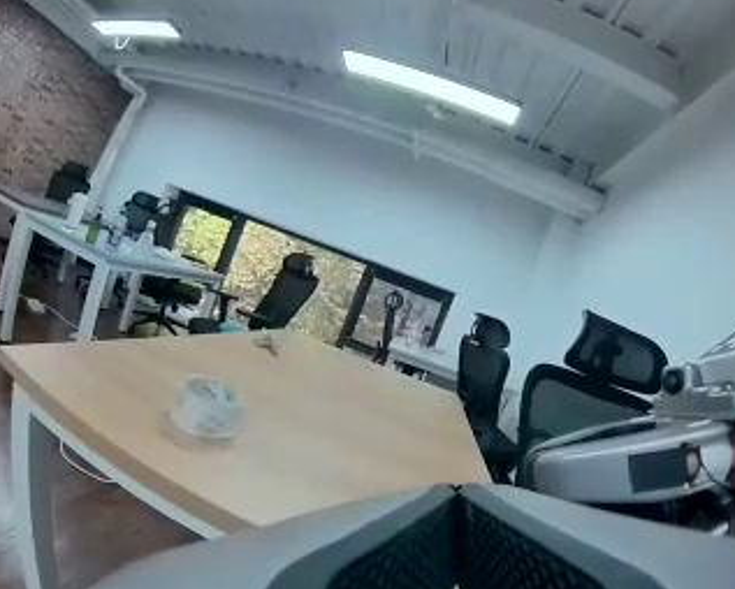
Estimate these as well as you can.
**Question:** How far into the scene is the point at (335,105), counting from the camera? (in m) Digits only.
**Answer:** 2.89

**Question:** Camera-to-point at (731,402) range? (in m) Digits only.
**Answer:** 0.12

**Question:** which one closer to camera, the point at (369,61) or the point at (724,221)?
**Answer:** point at (724,221)

